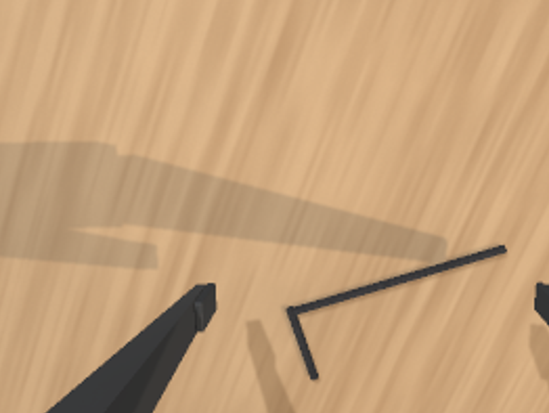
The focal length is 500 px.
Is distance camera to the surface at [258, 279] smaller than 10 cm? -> no
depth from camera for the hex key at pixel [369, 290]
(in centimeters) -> 17.5 cm
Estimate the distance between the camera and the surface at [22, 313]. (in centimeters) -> 19.3 cm
